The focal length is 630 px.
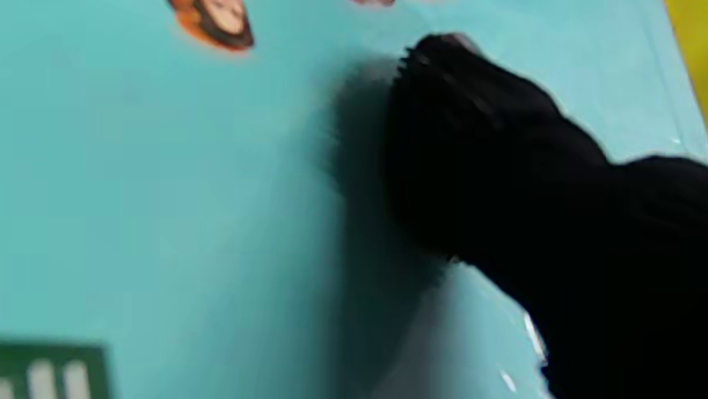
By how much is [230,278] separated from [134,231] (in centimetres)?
1.4

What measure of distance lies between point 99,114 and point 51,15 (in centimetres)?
1.4

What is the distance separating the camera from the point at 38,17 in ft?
0.270

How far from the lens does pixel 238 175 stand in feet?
0.301

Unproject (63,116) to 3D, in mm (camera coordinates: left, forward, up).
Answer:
(36, 80, 10)

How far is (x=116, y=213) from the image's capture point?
81 mm

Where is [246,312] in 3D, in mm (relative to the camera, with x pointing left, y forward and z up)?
(14, 86, -15)

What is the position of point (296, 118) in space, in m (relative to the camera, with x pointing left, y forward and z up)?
(0.009, 0.100, 0.013)

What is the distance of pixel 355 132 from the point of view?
0.105m

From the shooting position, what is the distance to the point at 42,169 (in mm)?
77

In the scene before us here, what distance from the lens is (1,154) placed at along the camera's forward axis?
7.6 cm

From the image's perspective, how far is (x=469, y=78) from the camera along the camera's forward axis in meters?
0.100

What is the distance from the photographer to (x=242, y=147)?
9.3 cm

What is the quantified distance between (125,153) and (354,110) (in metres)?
0.038

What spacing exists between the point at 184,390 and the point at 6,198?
0.030 m

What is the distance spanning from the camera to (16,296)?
0.072 m
